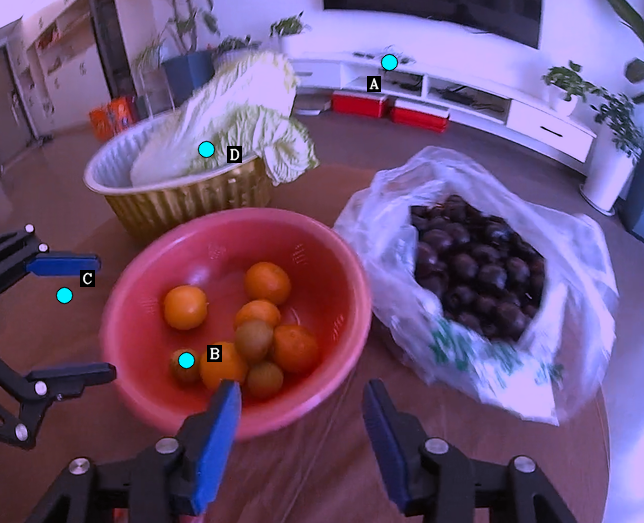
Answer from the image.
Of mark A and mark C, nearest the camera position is mark C.
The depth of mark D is 10.2 in.
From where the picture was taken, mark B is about 7.8 in away.
